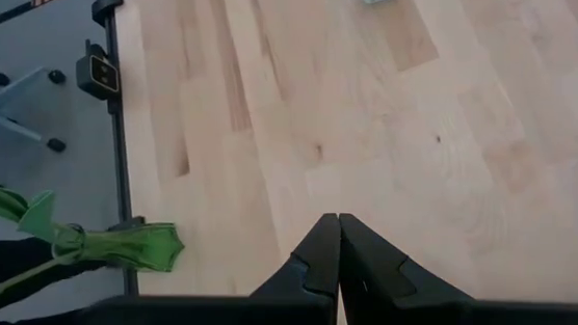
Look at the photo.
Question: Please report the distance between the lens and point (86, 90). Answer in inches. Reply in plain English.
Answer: The depth of point (86, 90) is 18.5 inches.

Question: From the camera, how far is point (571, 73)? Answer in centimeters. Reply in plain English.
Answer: The distance between the lens and point (571, 73) is 32.5 centimeters.

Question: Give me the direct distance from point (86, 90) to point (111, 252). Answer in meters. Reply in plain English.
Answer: As the crow flies, point (86, 90) to point (111, 252) is 0.244 meters.

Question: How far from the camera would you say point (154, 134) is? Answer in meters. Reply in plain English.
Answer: In this image, the depth of point (154, 134) is roughly 0.462 meters.

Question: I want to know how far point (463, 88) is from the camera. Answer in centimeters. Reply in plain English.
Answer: Looking through the camera, point (463, 88) is about 35.5 centimeters away.

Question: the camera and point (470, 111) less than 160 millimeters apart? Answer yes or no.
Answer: no

